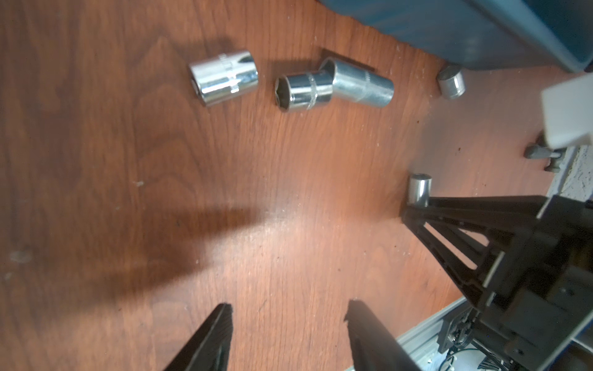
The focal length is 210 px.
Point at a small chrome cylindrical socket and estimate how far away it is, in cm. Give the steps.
Position in the image: (223, 76)
Edge pixels: (193, 87), (256, 66)
Size in pixels = sqrt((256 - 193)^2 + (87 - 66)^2) = 66 px
Actual size ≈ 2.6 cm
Depth = focal length * actual size / size in pixels = 210 * 2.6 / 66 = 8.3 cm
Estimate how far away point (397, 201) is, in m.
0.189
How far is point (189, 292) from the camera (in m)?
0.114
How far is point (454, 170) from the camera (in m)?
0.227
